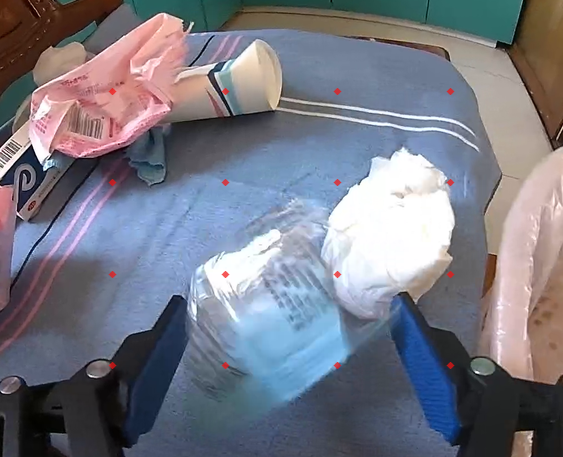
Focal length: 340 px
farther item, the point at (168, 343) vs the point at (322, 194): The point at (322, 194)
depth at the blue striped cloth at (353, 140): 21.4 cm
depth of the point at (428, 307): 14.3 cm
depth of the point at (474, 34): 115.3 cm
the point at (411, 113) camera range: 22.4 cm
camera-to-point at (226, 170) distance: 21.0 cm
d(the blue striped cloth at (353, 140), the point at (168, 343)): 17.1 cm
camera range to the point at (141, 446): 11.8 cm
